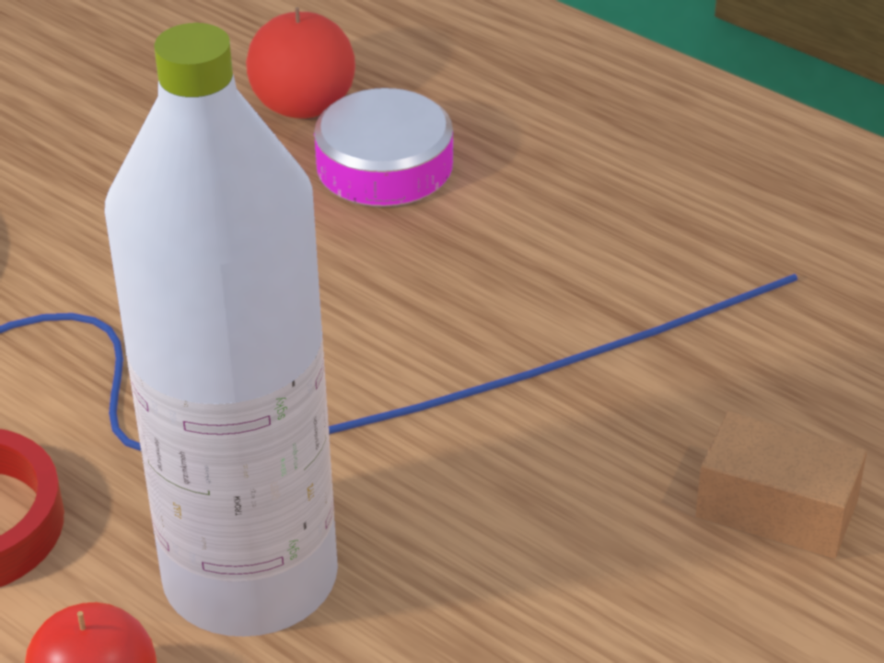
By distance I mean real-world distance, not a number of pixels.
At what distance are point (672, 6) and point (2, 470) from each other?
2.08m

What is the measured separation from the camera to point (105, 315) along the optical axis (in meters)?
1.15

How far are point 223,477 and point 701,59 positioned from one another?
6.810 feet

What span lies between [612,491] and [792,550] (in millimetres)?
97

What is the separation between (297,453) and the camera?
90.3 centimetres

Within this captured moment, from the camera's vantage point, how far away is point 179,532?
3.049 feet

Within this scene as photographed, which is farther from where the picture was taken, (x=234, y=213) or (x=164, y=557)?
(x=164, y=557)

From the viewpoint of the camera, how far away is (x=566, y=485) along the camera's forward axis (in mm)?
1040

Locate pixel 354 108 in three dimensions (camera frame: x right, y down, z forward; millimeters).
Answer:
(-54, -139, 1238)

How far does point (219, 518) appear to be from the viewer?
91.2 cm

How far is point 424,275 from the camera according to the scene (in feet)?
3.84

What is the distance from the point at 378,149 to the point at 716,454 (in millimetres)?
319

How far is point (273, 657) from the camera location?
0.96 m

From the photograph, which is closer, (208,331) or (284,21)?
(208,331)

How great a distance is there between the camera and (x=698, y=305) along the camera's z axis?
114.7cm

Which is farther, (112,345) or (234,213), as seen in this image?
(112,345)

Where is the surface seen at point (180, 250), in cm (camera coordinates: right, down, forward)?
(-10.7, -3.3, 81.2)
